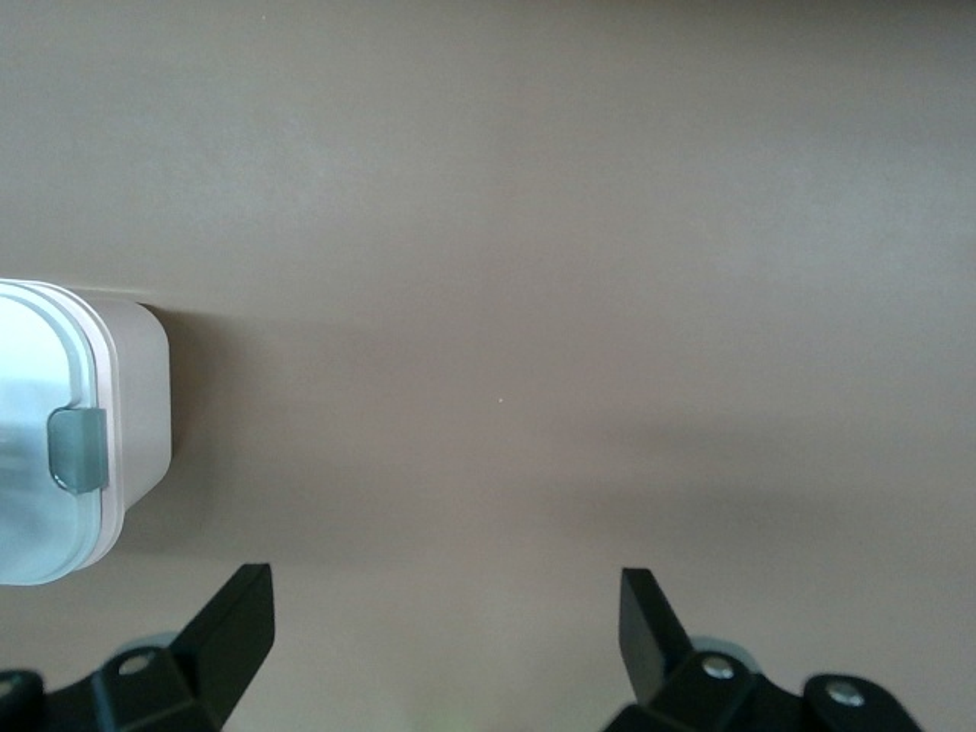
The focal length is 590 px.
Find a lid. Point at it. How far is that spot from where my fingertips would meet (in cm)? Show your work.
Where the fingertips would meet: at (452, 583), depth ≈ 16.4 cm
Lid: at (52, 420), depth ≈ 43.4 cm
Forward = object depth - fingertip depth = 43.4 - 16.4 = 27.0 cm
Right of the fingertips ≈ -31.5 cm
Down from the fingertips ≈ -2.1 cm
Straight-line distance = sqrt(forward^2 + right^2 + down^2) = sqrt(27.0^2 + (-31.5)^2 + (-2.1)^2) = 41.5 cm
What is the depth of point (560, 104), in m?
0.554
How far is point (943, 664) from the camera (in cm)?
65.2
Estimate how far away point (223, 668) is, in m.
0.122
